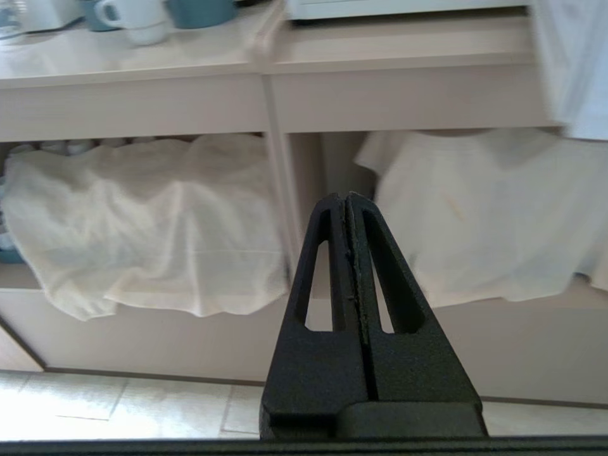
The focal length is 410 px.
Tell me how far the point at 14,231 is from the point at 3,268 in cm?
14.0

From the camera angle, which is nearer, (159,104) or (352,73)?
(352,73)

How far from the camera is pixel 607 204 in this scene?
70.1 cm

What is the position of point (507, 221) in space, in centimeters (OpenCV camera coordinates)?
(37.4, -1.3, 74.5)

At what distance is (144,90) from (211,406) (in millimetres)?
865

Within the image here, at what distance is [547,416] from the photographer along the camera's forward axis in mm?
997

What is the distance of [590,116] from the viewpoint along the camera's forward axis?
280 millimetres

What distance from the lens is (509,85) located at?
51.4 centimetres

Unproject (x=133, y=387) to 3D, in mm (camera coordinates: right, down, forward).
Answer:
(-490, 459, 1186)

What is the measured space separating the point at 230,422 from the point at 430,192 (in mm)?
794

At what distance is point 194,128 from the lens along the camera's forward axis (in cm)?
62.6

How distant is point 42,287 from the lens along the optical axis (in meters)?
0.97

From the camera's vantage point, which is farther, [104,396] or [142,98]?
[104,396]

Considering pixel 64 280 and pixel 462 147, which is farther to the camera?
pixel 64 280

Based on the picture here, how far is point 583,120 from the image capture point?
0.28m

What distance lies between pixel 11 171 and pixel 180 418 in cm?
75.7

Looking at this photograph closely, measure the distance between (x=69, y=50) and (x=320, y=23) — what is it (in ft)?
1.38

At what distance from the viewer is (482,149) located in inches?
27.27

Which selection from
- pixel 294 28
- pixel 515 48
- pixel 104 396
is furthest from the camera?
pixel 104 396

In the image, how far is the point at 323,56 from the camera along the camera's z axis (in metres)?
0.54

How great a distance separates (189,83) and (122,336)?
28.96 inches

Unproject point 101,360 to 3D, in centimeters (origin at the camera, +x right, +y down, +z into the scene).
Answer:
(-56.6, 36.8, 114.8)

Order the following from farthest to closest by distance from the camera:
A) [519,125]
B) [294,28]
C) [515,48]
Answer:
[294,28]
[519,125]
[515,48]
